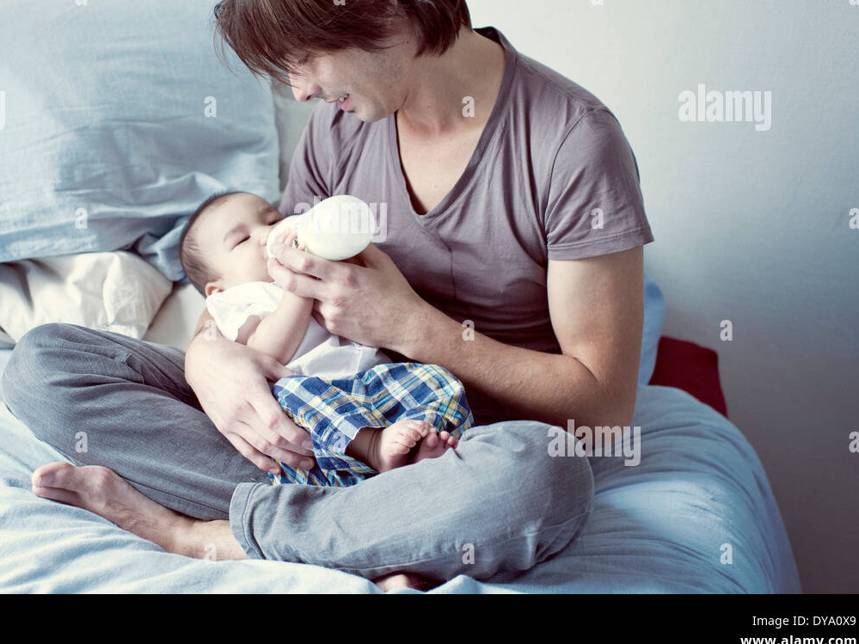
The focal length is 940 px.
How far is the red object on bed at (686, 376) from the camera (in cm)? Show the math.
Opposite edges: (649, 379), (728, 413)
Actual span: about 15.4 cm
Apparent span = sqrt((728 - 649)^2 + (413 - 379)^2) = 86 px
Depth = focal length * actual span / apparent span = 940 * 15.4 / 86 = 168.3 cm
